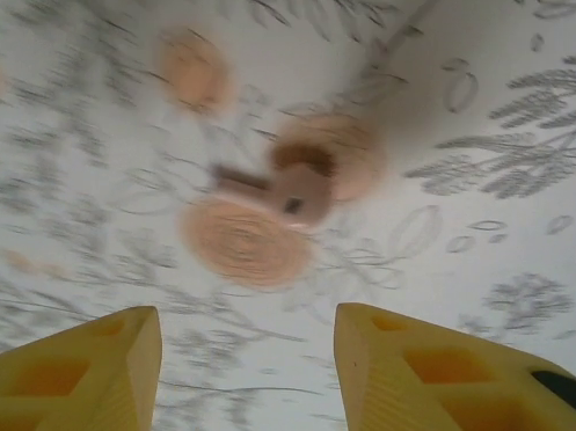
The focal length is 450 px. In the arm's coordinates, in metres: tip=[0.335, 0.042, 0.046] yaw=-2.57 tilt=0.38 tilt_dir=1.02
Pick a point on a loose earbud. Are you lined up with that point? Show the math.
Loose earbud: at (297, 190)
Spot straight below the gripper: (292, 208)
Error right in the image ~ 0.003 m
Error up in the image ~ 0.014 m
Image right, in the arm's axes = (cos(yaw), sin(yaw)) = (cos(-2.57), sin(-2.57)) = (-0.841, -0.541)
Image up, in the arm's axes = (-sin(yaw), cos(yaw)) = (0.541, -0.841)
Move = error right * image right + error up * image up = 0.003 * (-0.841, -0.541) + 0.014 * (0.541, -0.841) = (0.005, -0.013) m
Goal = tip + move = (0.335, 0.042) + (0.005, -0.013) = (0.340, 0.029) m
Length of the move = sqrt(0.005**2 + (-0.013)**2) = 0.014 m
Lined up (within 0.02 m)? 0.014 < 0.02, so yes
